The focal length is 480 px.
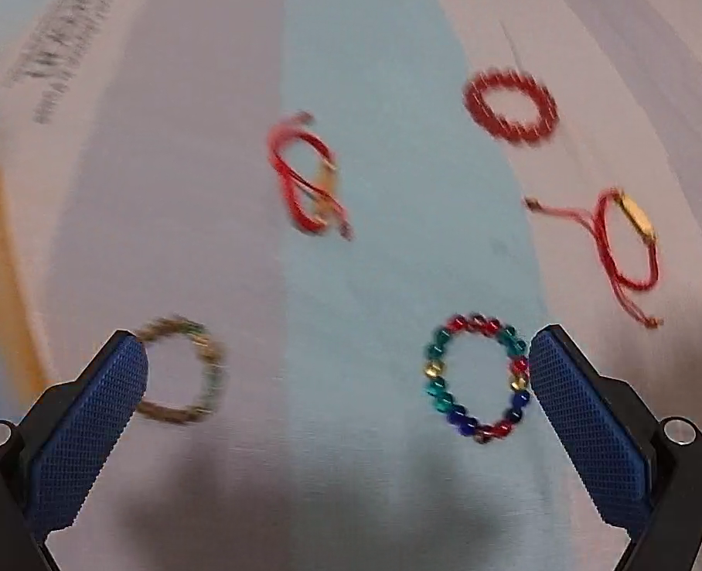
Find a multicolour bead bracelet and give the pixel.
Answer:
[475,380]

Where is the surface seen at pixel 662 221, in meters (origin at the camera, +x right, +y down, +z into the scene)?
(0.221, -0.036, 0.283)

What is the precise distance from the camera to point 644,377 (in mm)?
241

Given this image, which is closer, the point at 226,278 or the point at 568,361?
the point at 568,361

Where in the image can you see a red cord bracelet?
(308, 181)

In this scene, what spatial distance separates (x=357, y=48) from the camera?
1.137 feet

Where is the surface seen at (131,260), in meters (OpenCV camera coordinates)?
(-0.130, -0.012, 0.261)

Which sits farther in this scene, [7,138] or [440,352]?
[7,138]

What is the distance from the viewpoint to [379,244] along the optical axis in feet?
0.89

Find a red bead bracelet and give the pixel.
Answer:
(509, 105)

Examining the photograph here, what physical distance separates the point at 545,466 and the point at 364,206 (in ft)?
0.60

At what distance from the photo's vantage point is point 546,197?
28.7cm

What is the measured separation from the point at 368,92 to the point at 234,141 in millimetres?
104

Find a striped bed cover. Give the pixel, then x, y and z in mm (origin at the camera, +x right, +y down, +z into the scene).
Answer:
(362, 7), at (12, -248, 375)

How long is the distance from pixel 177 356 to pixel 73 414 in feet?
0.55

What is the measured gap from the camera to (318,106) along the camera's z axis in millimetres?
316

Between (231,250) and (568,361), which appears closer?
(568,361)

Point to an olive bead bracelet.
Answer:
[185,371]

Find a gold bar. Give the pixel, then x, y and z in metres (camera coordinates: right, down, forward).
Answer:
(637,217), at (0.193, -0.038, 0.276)

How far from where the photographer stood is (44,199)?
10.84 inches

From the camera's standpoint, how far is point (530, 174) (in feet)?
0.97

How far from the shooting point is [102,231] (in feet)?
0.88

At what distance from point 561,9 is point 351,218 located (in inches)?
13.37
